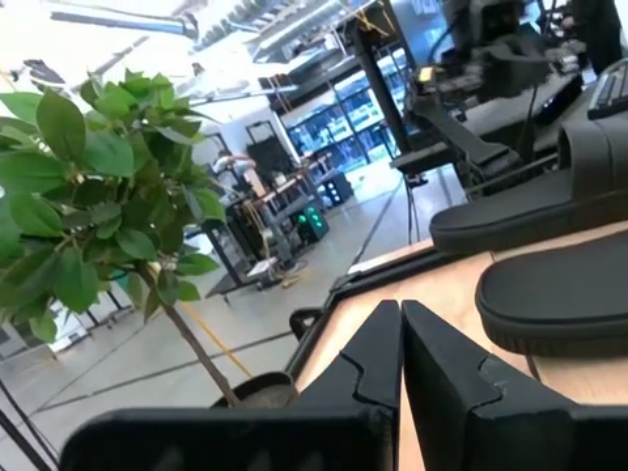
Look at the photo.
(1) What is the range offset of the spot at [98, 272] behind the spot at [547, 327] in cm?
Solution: 16.7 centimetres
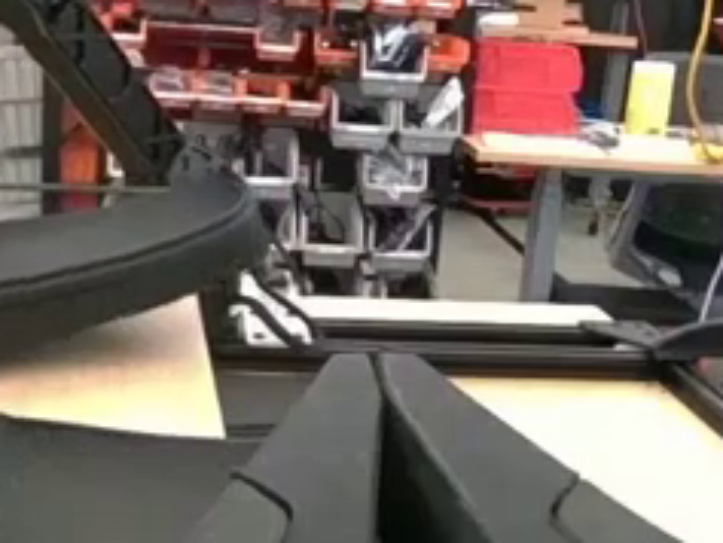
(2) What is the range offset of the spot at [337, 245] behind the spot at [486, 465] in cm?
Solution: 231.0 centimetres
